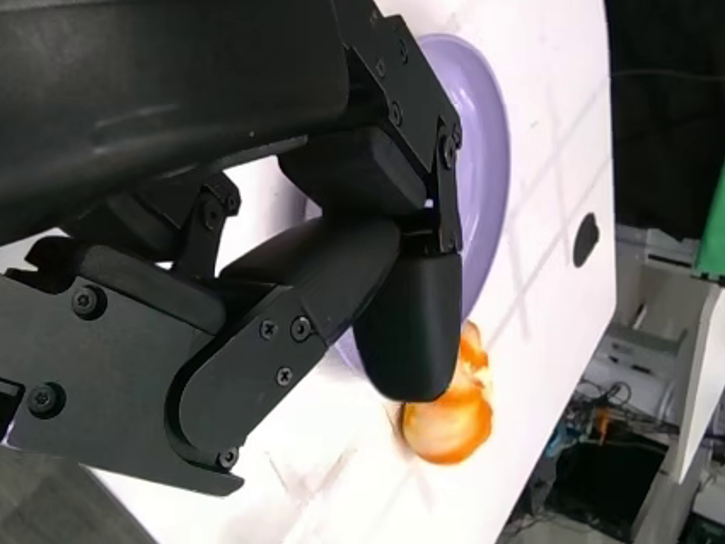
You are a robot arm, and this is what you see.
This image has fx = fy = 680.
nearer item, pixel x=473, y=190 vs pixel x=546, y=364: Pixel x=473, y=190.
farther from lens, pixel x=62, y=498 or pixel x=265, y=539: Pixel x=62, y=498.
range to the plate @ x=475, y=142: 0.449 meters.
